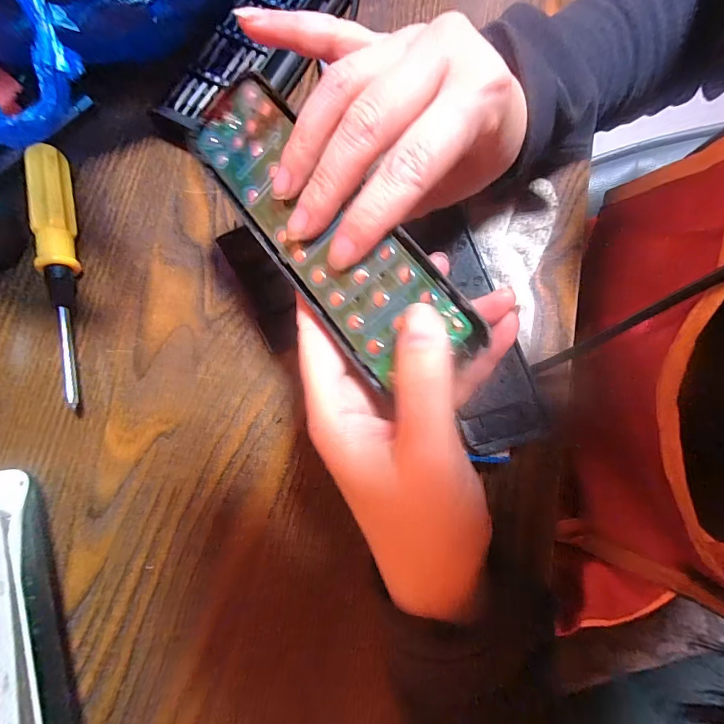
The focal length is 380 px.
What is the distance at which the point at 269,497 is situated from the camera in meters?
0.203

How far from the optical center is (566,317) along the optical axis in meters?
0.227

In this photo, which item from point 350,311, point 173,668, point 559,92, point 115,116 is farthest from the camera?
point 115,116

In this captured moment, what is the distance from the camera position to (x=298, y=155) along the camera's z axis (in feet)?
0.456

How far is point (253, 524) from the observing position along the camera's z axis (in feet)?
0.657

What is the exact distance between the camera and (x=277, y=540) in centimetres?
19.9

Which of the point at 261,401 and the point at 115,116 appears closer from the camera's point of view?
the point at 261,401

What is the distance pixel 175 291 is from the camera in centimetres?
22.4

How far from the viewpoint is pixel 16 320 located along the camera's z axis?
0.718ft

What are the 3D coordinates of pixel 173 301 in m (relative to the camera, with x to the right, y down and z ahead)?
(-0.112, -0.036, 0.223)

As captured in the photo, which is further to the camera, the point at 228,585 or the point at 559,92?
the point at 228,585

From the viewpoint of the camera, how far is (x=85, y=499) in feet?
0.658

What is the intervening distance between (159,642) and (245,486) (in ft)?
0.273

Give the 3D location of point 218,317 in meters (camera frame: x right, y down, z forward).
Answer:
(-0.084, -0.026, 0.222)

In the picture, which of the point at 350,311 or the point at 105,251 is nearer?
the point at 350,311

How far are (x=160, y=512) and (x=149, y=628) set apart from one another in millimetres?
55

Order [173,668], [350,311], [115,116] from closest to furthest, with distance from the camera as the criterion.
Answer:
[350,311], [173,668], [115,116]

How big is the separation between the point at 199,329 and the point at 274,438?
0.254 ft

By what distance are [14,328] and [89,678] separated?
0.619ft

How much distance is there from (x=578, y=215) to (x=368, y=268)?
0.582 feet

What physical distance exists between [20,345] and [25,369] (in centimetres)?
1.5

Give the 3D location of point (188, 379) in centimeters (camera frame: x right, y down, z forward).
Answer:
(-9.9, 1.0, 21.5)

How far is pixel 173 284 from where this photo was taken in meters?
0.225
